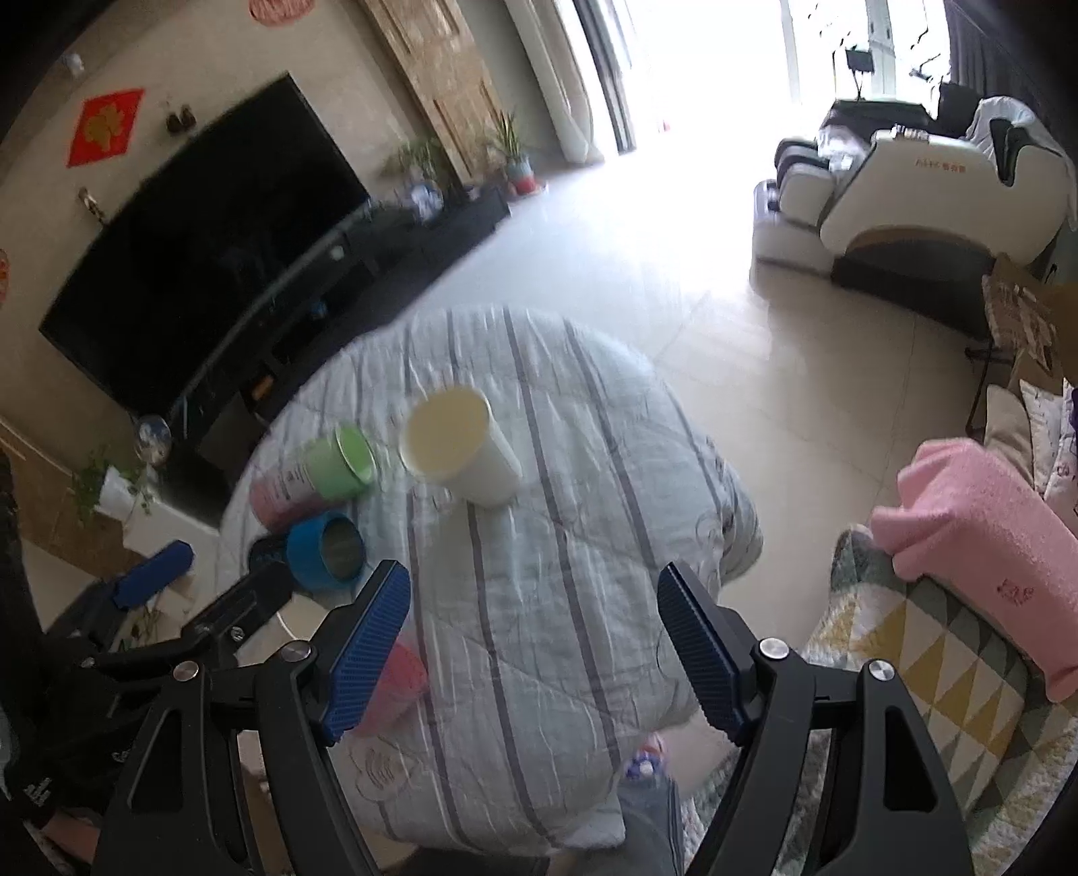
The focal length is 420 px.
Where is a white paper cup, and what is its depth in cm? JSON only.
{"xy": [455, 445], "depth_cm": 27.0}
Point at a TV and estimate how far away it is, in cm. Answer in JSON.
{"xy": [241, 202], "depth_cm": 111.9}
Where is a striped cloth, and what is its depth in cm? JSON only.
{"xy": [533, 624], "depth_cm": 28.1}
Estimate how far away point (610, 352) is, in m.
0.382
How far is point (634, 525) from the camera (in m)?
0.292
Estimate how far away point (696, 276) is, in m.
1.354
